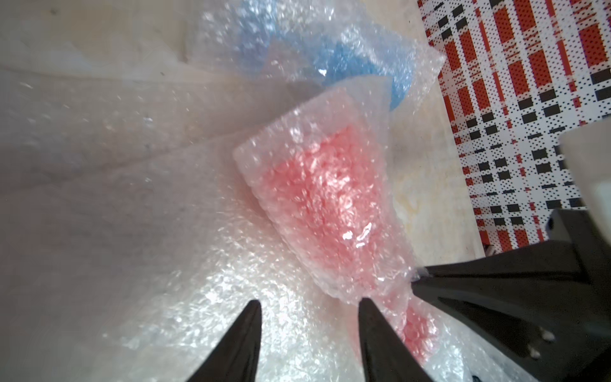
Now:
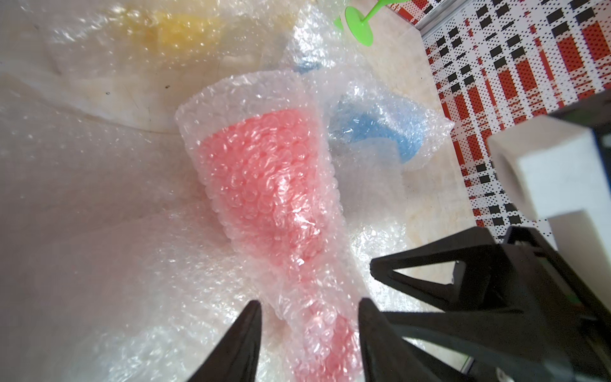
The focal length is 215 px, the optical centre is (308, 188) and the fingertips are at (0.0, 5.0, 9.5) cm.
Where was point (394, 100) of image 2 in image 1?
[375, 25]
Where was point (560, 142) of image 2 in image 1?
out of view
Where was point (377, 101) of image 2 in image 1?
[353, 22]
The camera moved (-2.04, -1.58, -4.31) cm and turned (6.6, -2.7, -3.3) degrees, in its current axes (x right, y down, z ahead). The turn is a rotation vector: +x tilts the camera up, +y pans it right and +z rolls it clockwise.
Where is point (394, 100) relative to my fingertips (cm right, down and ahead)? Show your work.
Same point in image 1: (375, 25)
Lens distortion: small
Without the rotation = (375, 25) rotated by (-6.6, 2.7, 3.3) degrees = (389, 63)
Disparity in y = 63 - 100 = -37 px
Pixels from centre = 63 - 188 = -125 px
Depth = (focal length * move down - pixels from centre * move ahead) / disparity = (215 * (-1.58) - (-125) * (-4.31)) / (-37) = (-339.7 - 538.75) / (-37) = -878.45 / (-37) = 23.7 cm
Right of the camera ≈ 9.5 cm
Down from the camera ≈ -9.2 cm
From the fingertips = (right, down, depth) - fingertips = (9.5, -9.2, 23.7) - (0.0, 5.0, 9.5) = (9.5, -14.2, 14.2) cm
Between the fingers? no
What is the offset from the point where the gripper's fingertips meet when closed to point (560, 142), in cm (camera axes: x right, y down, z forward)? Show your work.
Same point in image 1: out of view, so can't triangulate
Depth ≈ 7.8 cm
Right of the camera = (x - centre x) * depth / focal length = (560 - 308) * 7.8 / 215 = 9.1 cm
Down from the camera = (y - centre y) * depth / focal length = (142 - 188) * 7.8 / 215 = -1.7 cm
From the fingertips = (right, down, depth) - fingertips = (9.1, -1.7, 7.8) - (0.0, 5.0, 9.5) = (9.1, -6.7, -1.7) cm
Between the fingers? no
